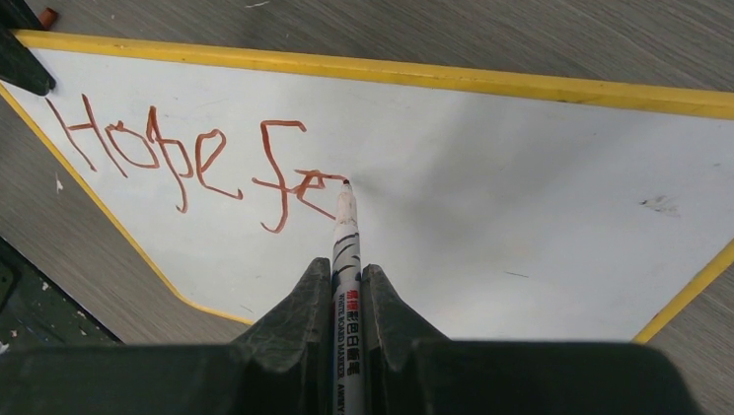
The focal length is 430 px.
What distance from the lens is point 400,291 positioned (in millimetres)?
256

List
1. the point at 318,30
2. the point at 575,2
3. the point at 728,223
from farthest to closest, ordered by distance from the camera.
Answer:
the point at 318,30 > the point at 575,2 > the point at 728,223

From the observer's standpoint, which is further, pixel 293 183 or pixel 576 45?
pixel 576 45

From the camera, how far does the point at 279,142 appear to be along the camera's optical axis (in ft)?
0.624

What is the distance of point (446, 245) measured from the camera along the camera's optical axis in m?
0.210

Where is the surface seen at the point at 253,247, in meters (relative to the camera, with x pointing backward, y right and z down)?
(-0.275, -0.074, 0.026)

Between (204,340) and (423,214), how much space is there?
33.1 cm

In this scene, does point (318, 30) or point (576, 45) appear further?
point (318, 30)

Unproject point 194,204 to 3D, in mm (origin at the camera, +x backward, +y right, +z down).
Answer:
(-253, -103, -2)

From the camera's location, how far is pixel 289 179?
0.209 meters

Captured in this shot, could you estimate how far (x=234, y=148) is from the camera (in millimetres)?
203

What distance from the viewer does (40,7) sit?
0.443m

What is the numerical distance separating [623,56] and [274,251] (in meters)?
0.298

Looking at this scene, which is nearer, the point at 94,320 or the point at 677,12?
the point at 677,12

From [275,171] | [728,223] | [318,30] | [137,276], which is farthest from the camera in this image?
[137,276]

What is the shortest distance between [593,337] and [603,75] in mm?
211

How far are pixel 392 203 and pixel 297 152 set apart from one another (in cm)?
4.9

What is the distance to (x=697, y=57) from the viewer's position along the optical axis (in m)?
0.320

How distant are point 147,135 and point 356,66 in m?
0.126

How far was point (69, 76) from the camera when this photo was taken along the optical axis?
196mm

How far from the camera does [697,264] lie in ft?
0.559

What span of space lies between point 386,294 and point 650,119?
97 millimetres

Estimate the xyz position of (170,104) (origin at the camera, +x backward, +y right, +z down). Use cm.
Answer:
(-19.2, -8.9, -4.6)
